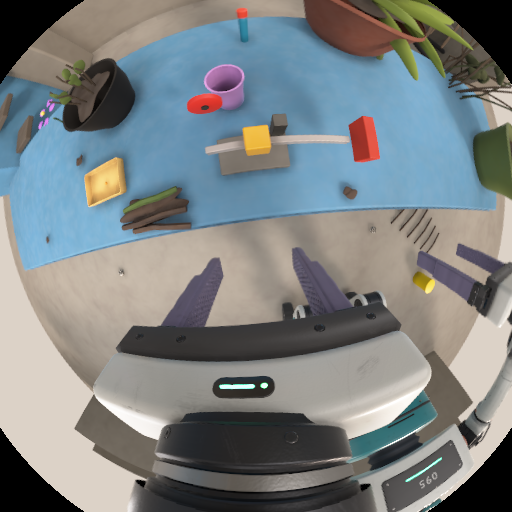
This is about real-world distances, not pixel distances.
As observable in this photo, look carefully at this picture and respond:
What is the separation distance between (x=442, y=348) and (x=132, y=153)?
355.5cm

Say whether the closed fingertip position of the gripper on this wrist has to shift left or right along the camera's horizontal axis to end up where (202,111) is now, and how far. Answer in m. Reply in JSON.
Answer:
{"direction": "left", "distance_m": 0.109}

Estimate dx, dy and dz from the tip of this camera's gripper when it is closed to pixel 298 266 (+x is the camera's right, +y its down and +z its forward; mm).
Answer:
(38, 2, -40)

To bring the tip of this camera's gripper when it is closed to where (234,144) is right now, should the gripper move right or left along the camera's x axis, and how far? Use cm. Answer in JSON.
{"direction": "left", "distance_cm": 4.5}

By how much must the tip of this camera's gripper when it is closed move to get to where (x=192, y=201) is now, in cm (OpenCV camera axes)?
(-18.0, -16.1, 27.9)

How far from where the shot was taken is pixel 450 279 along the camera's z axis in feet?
0.473

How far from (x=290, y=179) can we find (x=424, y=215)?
1111mm

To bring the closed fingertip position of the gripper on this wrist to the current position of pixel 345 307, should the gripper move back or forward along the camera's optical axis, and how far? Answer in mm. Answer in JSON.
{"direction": "back", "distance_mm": 117}

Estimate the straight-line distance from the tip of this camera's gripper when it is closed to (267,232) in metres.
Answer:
0.746

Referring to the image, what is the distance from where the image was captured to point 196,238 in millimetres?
954

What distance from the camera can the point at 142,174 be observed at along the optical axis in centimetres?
45.5

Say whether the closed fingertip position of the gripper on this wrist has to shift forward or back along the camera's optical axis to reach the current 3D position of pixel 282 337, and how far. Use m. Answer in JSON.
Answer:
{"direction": "back", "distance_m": 0.142}

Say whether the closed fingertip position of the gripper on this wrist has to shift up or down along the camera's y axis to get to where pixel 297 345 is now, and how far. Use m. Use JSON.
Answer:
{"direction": "down", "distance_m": 0.025}

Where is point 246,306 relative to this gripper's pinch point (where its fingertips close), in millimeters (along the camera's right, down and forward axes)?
(-58, 297, 883)

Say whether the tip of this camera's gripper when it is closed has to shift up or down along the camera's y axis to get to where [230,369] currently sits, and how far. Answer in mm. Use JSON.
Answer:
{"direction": "down", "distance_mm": 30}

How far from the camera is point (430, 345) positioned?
1.341 m

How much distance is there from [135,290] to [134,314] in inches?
9.30

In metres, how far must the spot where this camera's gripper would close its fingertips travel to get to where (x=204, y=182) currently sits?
0.364

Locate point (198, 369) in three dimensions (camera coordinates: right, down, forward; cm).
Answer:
(-2.0, 3.9, 5.4)

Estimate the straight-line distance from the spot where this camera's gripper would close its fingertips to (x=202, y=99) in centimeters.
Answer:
30.3
